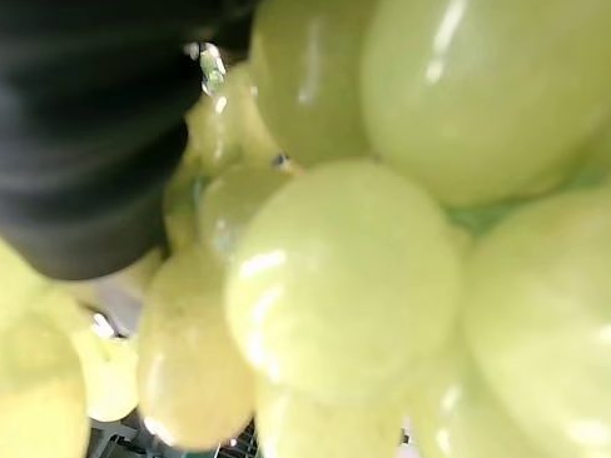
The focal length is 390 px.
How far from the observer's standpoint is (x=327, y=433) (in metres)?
0.072

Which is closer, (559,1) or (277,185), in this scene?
(559,1)

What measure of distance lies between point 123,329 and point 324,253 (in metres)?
0.059

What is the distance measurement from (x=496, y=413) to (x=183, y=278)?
6.0 cm

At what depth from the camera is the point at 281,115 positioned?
2.83 inches

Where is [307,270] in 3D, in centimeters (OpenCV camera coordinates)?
(0.0, 0.6, 5.5)

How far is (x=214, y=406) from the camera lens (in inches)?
3.08

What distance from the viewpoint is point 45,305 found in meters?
0.082

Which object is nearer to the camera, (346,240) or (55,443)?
(346,240)

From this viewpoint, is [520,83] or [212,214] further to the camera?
[212,214]

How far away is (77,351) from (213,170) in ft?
0.180

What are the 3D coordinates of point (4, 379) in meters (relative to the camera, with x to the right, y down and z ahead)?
(-0.064, 0.032, 0.076)

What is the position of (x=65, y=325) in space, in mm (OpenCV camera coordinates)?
(-56, 23, 86)

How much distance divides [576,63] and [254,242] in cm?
4.5

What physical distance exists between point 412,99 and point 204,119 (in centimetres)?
4.8

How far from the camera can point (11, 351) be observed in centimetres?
7.8

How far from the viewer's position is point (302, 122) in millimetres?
71

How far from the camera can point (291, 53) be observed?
0.066 metres

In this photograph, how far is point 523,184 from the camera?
61 mm

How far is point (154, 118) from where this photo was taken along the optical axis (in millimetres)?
57
